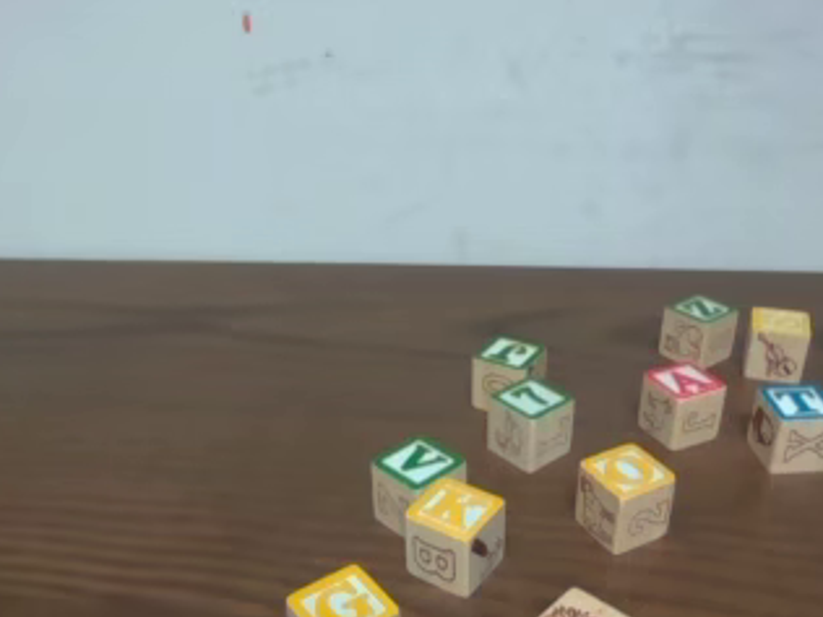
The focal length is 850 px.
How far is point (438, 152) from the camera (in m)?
0.581
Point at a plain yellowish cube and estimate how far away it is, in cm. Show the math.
Position in the image: (626, 482)
Edge pixels: (621, 553), (630, 444)
Size in pixels = sqrt((630 - 621)**2 + (553 - 444)**2) = 109 px
Actual size ~ 4.6 cm
Depth = focal length * actual size / size in pixels = 850 * 4.6 / 109 = 35.9 cm
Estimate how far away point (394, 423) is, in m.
0.443
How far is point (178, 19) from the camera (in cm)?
55.9
